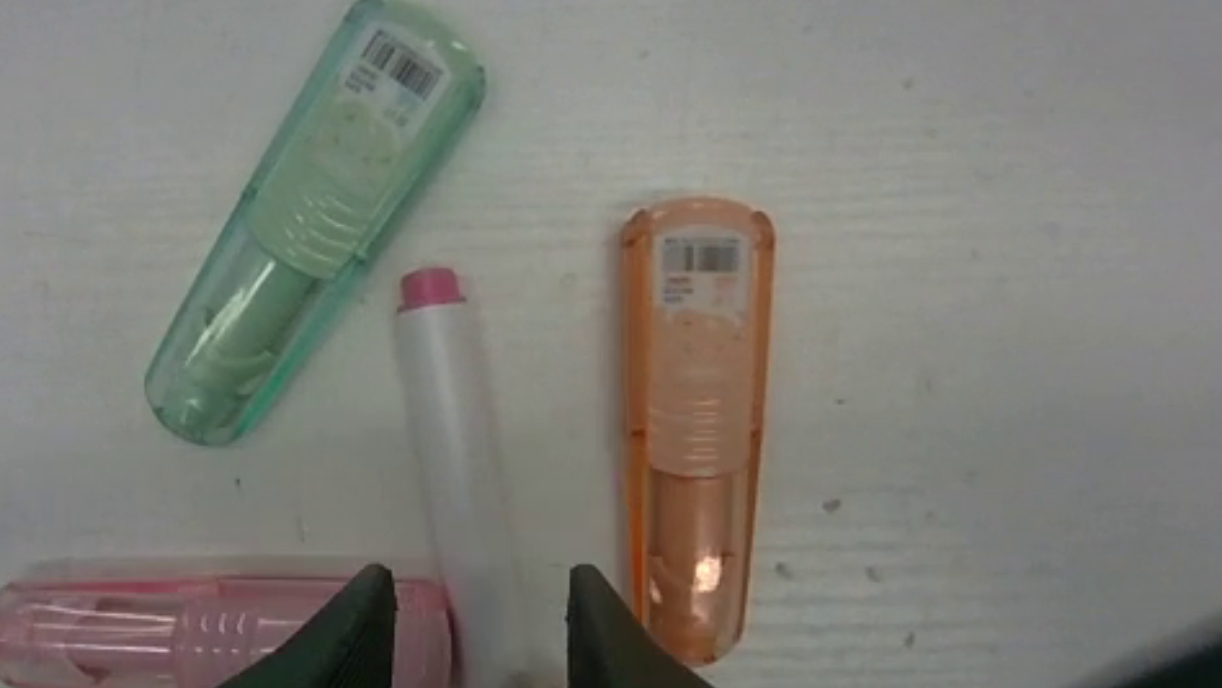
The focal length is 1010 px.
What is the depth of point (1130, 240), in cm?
19.2
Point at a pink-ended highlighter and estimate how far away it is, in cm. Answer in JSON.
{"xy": [143, 630], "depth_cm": 17.9}
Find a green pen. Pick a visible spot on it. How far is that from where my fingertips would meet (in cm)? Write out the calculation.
Where the fingertips would meet: at (468, 642), depth ≈ 14.8 cm
Green pen: at (390, 96), depth ≈ 17.1 cm
Forward = object depth − fingertip depth = 17.1 − 14.8 = 2.3 cm
Right of the fingertips ≈ -1.5 cm
Down from the fingertips ≈ -8.9 cm
Total distance = √(forward² + right² + down²) = √(2.3² + (-1.5)² + (-8.9)²) = 9.3 cm
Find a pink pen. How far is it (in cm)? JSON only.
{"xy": [436, 333], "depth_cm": 18.0}
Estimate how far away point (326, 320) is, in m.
0.182
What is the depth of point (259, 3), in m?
0.181
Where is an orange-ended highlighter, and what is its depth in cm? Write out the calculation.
Location: (699, 256)
Edges: (627, 430), (761, 430)
Size in the image = 761 − 627 = 134 px
Actual size ≈ 2.4 cm
Depth = focal length × actual size / size in the image = 1010 × 2.4 / 134 = 18.1 cm
